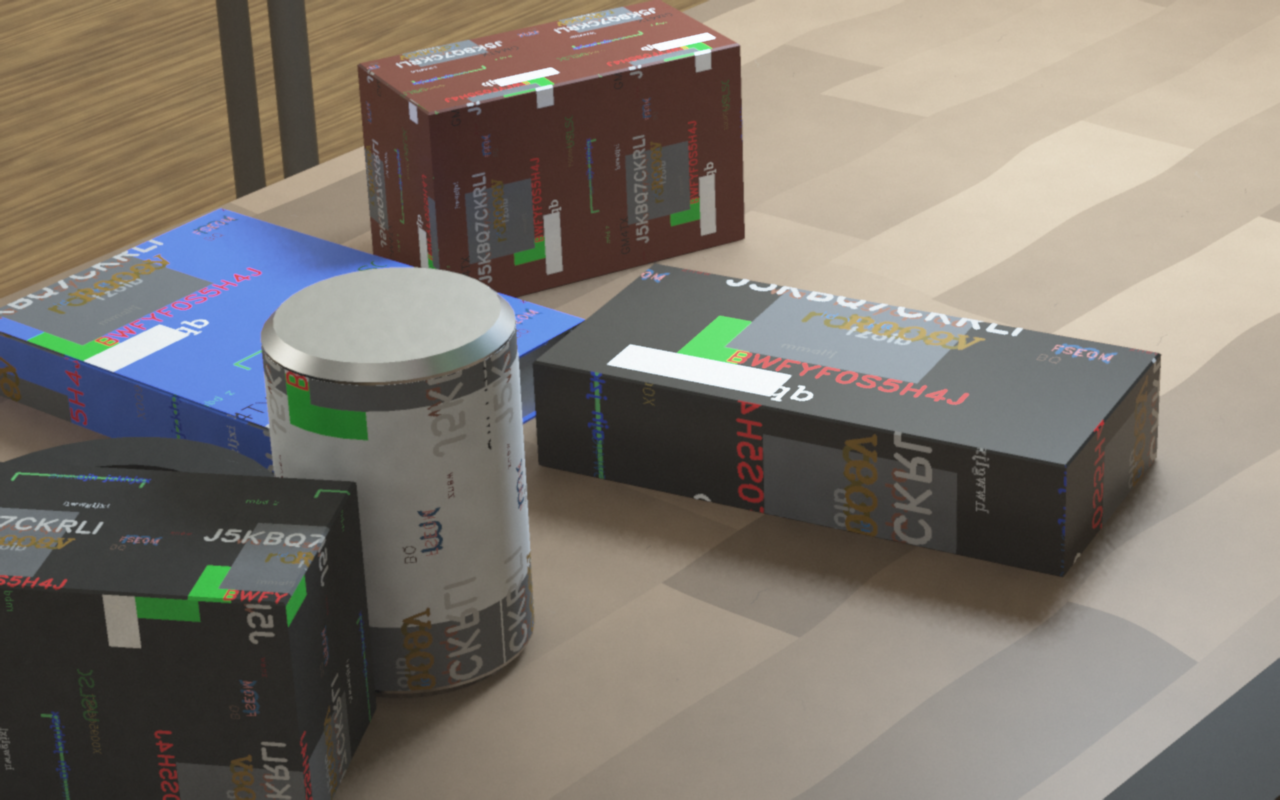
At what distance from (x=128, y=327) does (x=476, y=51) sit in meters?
0.180

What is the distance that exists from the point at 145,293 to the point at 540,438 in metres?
0.175

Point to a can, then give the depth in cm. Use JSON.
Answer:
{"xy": [416, 459], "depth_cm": 85.7}

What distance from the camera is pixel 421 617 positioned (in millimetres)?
880

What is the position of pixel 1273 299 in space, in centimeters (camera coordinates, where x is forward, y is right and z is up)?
(112.3, 23.5, 3.7)

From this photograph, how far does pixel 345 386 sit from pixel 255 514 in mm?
44

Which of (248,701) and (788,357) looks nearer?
(248,701)

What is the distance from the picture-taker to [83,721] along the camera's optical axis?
0.825 metres

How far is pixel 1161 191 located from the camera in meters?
1.220

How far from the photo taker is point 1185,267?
3.780 ft

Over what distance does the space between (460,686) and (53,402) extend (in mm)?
248

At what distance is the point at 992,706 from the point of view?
88.0 centimetres

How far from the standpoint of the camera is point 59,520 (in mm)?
841

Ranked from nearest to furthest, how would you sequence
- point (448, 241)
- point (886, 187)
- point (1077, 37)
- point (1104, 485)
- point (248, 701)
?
point (248, 701)
point (1104, 485)
point (448, 241)
point (886, 187)
point (1077, 37)

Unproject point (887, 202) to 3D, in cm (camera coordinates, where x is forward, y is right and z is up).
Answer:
(122.0, 10.0, 7.9)

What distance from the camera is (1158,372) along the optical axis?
0.997 m

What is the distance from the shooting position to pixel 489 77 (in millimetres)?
1132

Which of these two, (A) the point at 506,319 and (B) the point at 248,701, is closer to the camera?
(B) the point at 248,701
